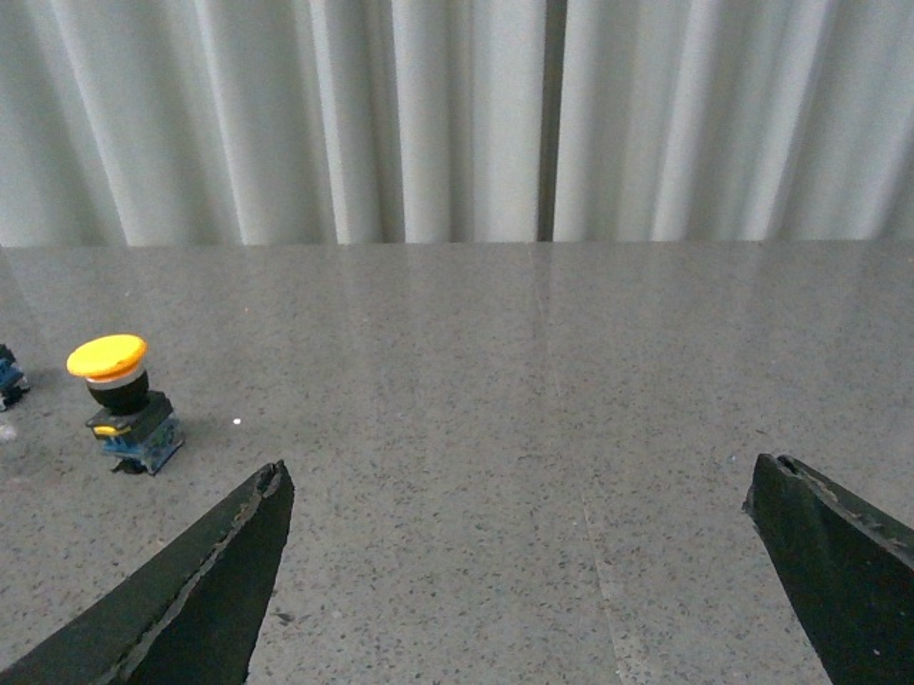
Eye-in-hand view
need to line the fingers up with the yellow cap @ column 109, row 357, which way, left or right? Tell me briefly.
Going by the photo, left.
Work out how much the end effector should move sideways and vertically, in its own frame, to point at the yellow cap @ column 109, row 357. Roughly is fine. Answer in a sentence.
Move 8 inches to the left and 3 inches down.
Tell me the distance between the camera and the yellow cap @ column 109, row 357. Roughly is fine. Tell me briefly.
12 inches or so.
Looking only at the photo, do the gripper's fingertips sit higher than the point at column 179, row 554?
Yes.
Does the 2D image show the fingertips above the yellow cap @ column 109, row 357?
No.
